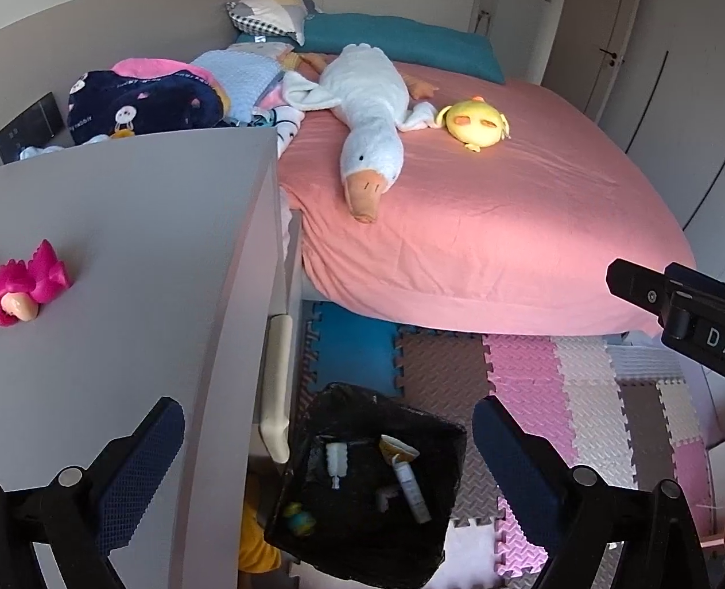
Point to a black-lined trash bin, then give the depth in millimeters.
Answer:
(386, 568), 527 millimeters

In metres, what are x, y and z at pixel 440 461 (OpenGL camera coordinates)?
(0.183, -0.374, -0.725)

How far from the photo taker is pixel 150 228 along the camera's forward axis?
22.2 cm

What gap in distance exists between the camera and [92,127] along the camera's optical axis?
16.81 inches

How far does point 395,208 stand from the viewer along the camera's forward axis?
2.493 ft

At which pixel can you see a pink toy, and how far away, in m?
[30,282], 0.146 m

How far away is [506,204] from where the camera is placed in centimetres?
80.9

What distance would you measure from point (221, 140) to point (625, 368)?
152.4 centimetres

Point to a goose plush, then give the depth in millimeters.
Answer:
(369, 116), 802 millimeters

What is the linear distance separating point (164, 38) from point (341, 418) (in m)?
1.229

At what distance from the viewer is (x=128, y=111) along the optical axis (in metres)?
0.426

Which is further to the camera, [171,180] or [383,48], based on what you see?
[383,48]

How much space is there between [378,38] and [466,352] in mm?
1524

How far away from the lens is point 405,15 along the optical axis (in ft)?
7.022

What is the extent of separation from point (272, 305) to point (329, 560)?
48.0 cm

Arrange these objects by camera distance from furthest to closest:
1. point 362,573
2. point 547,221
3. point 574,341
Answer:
point 574,341 → point 547,221 → point 362,573

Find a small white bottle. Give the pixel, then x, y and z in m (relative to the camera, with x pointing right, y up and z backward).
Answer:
(336, 457), at (-0.058, -0.393, -0.789)

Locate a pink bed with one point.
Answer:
(501,231)

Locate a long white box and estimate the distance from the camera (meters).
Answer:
(410, 484), 0.709 meters

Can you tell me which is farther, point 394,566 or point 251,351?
point 394,566

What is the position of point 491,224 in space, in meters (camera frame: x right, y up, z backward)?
(0.306, 0.166, -0.793)

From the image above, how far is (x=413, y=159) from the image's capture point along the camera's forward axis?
0.854 meters

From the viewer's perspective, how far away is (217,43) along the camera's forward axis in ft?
3.898
